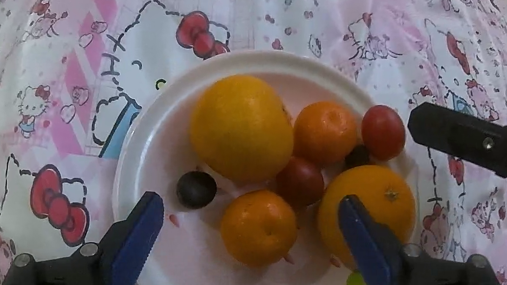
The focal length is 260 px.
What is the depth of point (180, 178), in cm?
14.7
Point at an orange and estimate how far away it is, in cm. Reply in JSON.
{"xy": [259, 229], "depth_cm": 12.6}
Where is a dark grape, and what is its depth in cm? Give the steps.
Position in the image: (195, 189)
Edges: (196, 170), (196, 208)
Size in pixels = 208 − 170 = 38 px
Real size ≈ 2.3 cm
Depth = focal length × real size / size in pixels = 260 × 2.3 / 38 = 15.7 cm
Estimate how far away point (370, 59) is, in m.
0.221
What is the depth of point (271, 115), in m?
0.132
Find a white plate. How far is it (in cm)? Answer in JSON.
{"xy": [188, 277], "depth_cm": 12.9}
